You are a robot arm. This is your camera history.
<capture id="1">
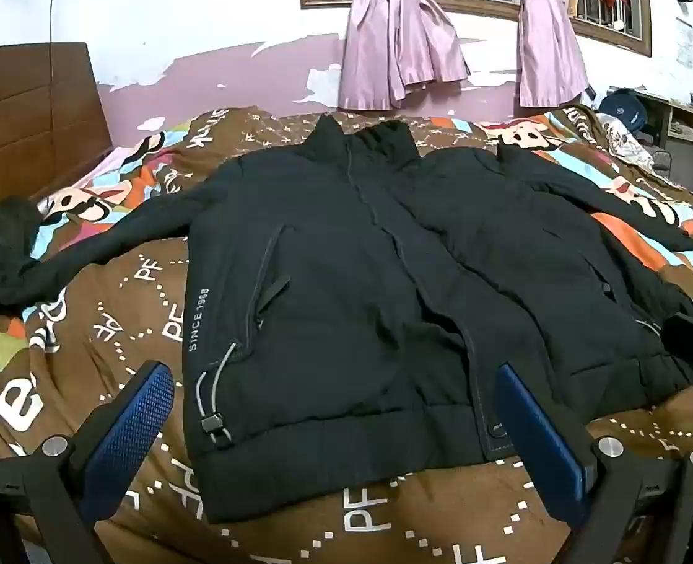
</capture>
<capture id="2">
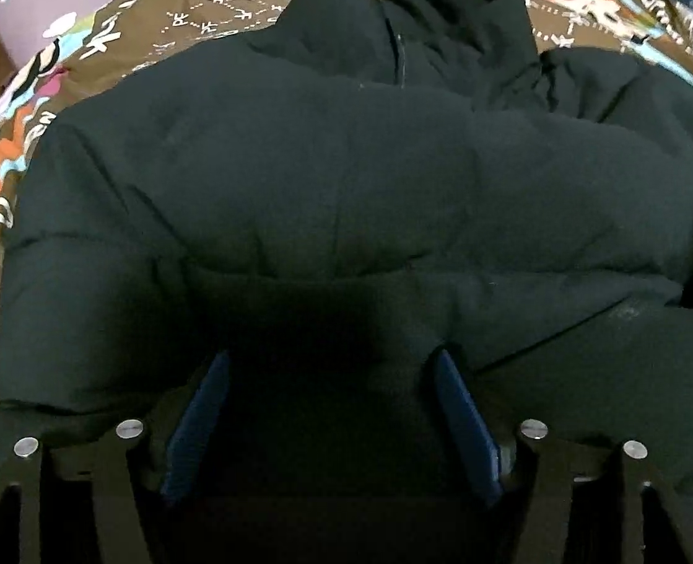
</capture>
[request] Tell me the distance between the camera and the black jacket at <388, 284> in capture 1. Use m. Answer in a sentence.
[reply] The estimated depth of the black jacket at <388, 284> in capture 1 from the camera is 0.277 m.
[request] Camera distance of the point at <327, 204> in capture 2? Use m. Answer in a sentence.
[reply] The range from the camera to the point at <327, 204> in capture 2 is 0.131 m.
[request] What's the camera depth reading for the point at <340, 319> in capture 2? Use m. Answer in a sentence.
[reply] Measured from the camera, the point at <340, 319> in capture 2 is 0.112 m away.
